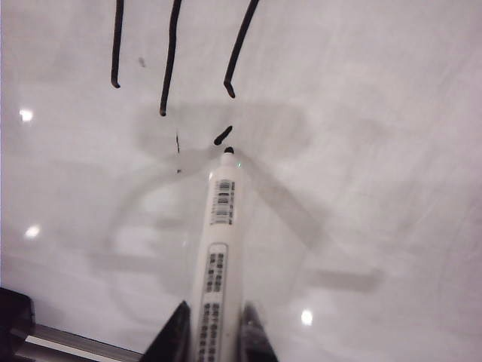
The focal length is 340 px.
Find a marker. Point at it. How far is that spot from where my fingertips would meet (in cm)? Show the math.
Where the fingertips would meet: pixel (213, 313), depth ≈ 9.6 cm
Marker: pixel (218, 241), depth ≈ 10.7 cm
Ahead = object depth - fingertip depth = 10.7 - 9.6 = 1.1 cm
Right of the fingertips ≈ 0.0 cm
Down from the fingertips ≈ -1.8 cm
Distance = √(ahead² + right² + down²) = √(1.1² + 0.0² + (-1.8)²) = 2.1 cm
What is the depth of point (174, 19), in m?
0.137
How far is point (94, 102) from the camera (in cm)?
16.2
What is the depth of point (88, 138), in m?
0.173
